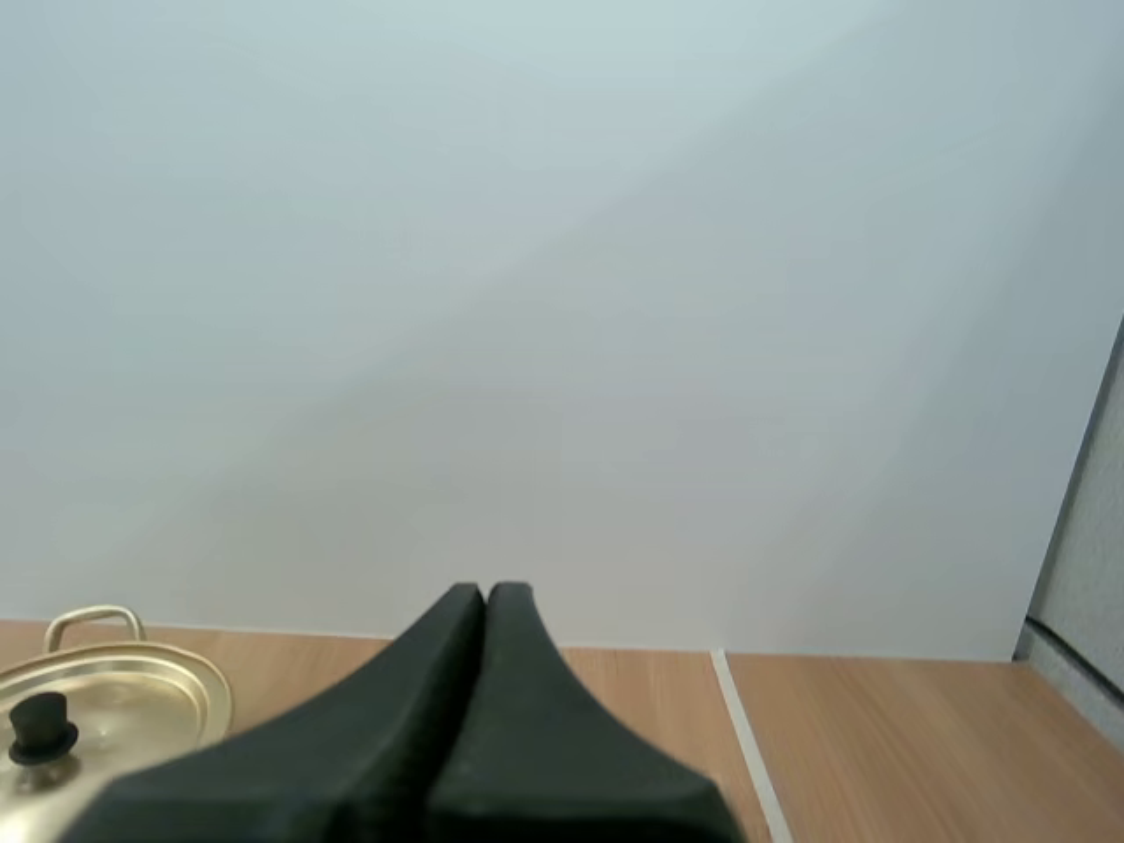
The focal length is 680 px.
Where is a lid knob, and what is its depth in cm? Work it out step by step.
Pixel: (44, 733)
Endpoints: (43, 692), (43, 763)
Apparent span = 763 − 692 = 71 px
Actual span ≈ 3.3 cm
Depth = focal length × actual span ÷ apparent span = 680 × 3.3 ÷ 71 = 31.6 cm
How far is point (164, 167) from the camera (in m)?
0.436
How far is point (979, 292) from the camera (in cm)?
47.6
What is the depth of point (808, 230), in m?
0.459
